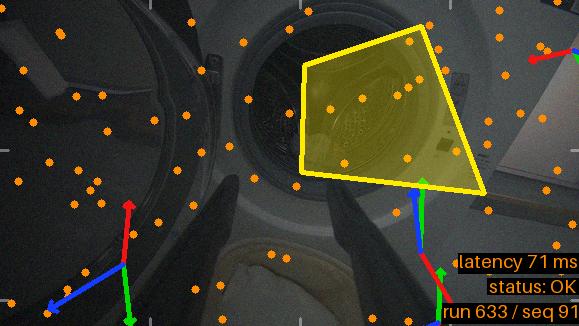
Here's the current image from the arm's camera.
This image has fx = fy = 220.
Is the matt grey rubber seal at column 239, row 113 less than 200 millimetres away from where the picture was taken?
No.
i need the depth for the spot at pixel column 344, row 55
~594 millimetres.
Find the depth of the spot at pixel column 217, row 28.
~284 millimetres.
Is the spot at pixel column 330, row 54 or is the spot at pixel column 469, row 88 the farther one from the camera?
The spot at pixel column 330, row 54.
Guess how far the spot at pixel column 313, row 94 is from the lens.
~636 millimetres.
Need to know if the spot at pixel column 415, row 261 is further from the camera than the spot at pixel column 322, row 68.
No.
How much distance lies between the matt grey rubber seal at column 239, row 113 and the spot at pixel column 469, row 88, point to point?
~341 millimetres.
